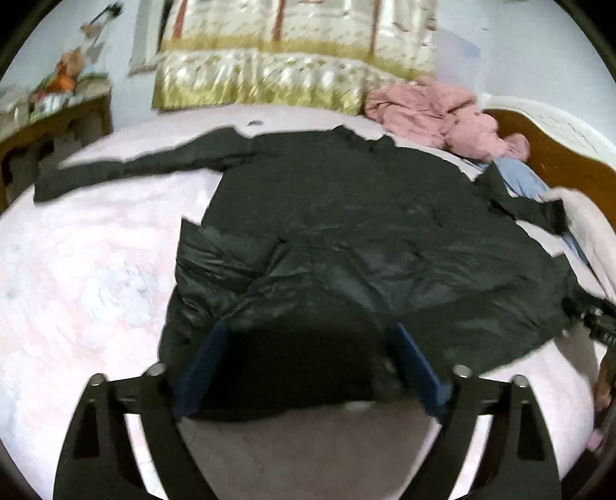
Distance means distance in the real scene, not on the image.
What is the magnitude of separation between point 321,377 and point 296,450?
1.72 inches

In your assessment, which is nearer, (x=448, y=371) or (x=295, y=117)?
(x=448, y=371)

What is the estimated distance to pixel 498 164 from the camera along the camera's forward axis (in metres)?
0.693

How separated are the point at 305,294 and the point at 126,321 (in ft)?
0.418

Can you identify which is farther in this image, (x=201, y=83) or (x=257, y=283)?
(x=201, y=83)

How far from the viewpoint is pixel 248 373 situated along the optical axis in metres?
0.110

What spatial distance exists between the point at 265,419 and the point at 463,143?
1099 millimetres

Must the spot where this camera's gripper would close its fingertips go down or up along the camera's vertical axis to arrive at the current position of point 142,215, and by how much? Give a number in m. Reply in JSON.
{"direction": "up", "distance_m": 0.083}

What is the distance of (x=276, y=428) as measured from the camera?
9.9cm

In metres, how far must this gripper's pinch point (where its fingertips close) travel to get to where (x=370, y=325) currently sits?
0.038

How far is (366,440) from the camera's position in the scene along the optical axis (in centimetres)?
9.5

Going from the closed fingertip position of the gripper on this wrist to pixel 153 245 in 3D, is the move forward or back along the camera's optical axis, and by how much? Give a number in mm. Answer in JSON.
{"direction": "forward", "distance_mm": 56}

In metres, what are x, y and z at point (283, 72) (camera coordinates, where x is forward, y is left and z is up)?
(0.956, 0.124, 0.972)

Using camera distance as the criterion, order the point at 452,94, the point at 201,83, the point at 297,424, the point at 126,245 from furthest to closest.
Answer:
the point at 201,83 > the point at 452,94 > the point at 126,245 > the point at 297,424

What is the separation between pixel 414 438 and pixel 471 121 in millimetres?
1124

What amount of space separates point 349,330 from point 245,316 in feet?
0.199

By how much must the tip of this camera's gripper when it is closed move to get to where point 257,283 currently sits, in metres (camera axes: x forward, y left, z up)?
(0.023, 0.032, 0.018)

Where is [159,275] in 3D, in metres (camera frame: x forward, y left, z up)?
(0.161, 0.116, -0.014)

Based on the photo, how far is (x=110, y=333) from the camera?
0.112 meters

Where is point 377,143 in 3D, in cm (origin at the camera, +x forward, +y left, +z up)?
(43.7, -14.8, 23.8)

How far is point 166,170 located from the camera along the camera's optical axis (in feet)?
0.950

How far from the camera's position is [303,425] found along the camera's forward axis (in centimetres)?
10.0

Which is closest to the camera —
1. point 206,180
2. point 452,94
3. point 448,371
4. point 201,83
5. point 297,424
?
point 448,371

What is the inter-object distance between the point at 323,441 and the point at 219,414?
57 millimetres

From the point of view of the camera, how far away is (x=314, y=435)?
0.097m

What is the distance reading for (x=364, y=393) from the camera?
0.339 feet

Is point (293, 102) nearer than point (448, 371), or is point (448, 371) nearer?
point (448, 371)
